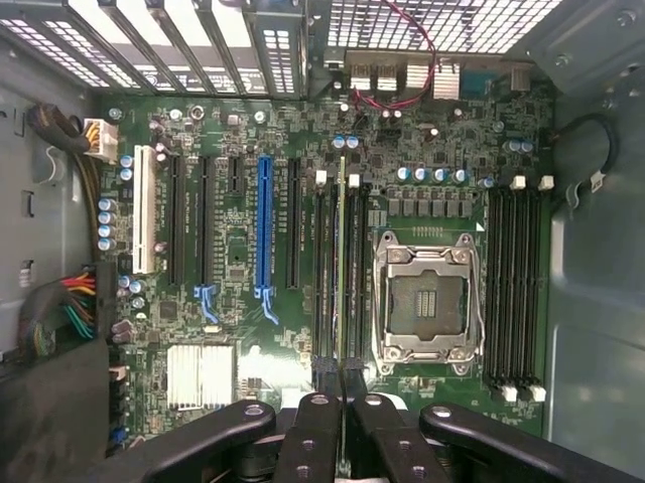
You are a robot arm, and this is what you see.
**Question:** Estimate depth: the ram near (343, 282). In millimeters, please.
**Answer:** 279 mm

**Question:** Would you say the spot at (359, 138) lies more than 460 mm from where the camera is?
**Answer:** nope

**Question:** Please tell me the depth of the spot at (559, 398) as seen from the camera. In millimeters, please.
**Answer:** 279 mm

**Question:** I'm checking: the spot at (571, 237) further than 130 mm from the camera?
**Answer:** yep

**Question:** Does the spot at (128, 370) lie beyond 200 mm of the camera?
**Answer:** yep

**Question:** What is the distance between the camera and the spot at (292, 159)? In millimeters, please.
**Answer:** 276 mm

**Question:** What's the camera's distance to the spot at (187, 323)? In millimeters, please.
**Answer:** 281 mm

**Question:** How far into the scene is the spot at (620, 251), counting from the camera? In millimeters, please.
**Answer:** 231 mm

